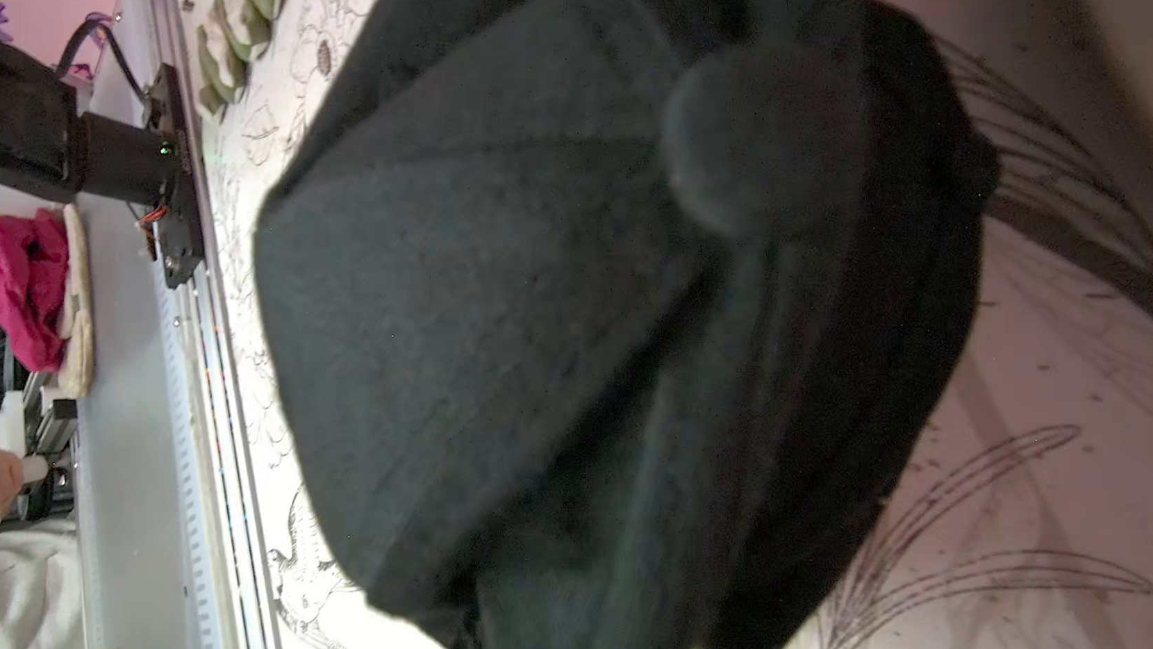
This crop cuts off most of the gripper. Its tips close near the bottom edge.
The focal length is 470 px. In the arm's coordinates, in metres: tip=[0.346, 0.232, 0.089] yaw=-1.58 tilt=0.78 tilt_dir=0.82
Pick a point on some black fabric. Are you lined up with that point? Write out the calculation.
Black fabric: pixel (467, 301)
Going straight down, the gripper lands at: (655, 532)
Gap right in the picture ≈ 0.020 m, after correcting for the viewing angle (in raw pixels, the point is left of the landing spot)
Gap up in the picture ≈ 0.056 m
Picture right, in the arm's axes = (cos(yaw), sin(yaw)) = (cos(-1.58), sin(-1.58)) = (-0.009, -1.000)
Picture up, in the arm's axes = (-sin(yaw), cos(yaw)) = (1.000, -0.009)
Move = gap right × picture right + gap up × picture up = 0.020 × (-0.009, -1.000) + 0.056 × (1.000, -0.009) = (0.056, -0.021) m
Target = tip + move = (0.346, 0.232) + (0.056, -0.021) = (0.402, 0.211) m
Distance to move = √(0.056² + (-0.021)²) = 0.060 m
Lined up (within 0.02 m)? 0.060 ≥ 0.02, so no
